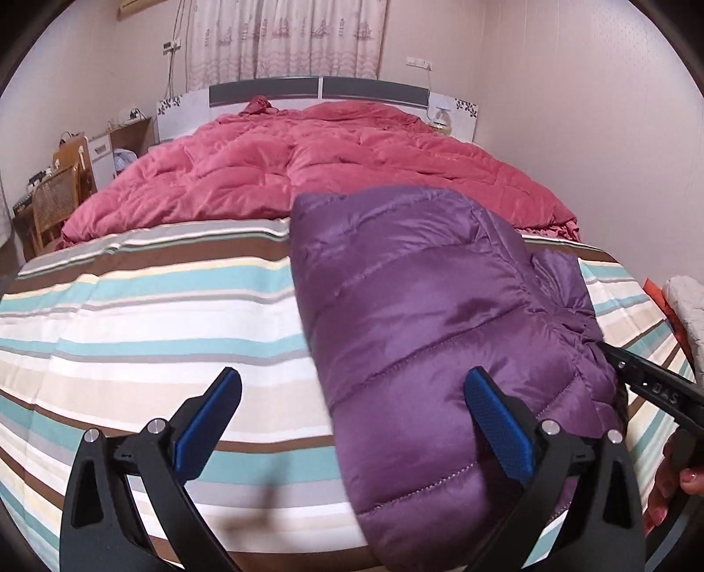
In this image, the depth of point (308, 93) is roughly 170.9 cm.
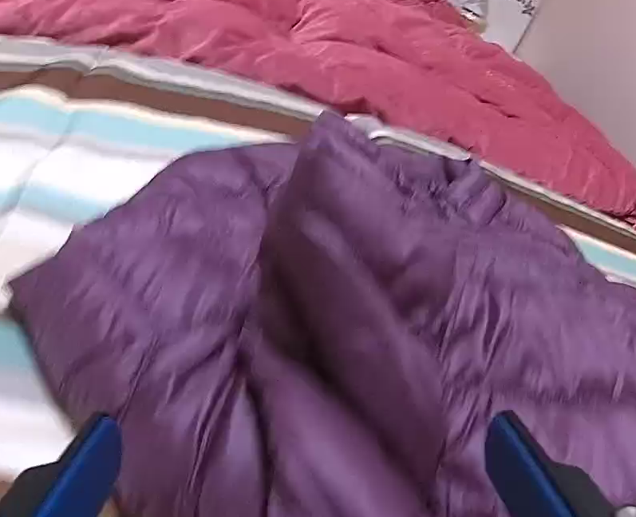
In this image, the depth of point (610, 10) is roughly 182.6 cm.
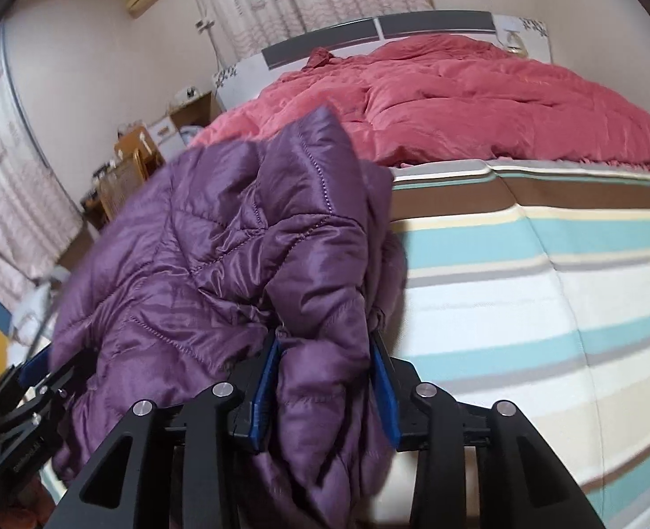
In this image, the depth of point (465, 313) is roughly 14.6 cm.
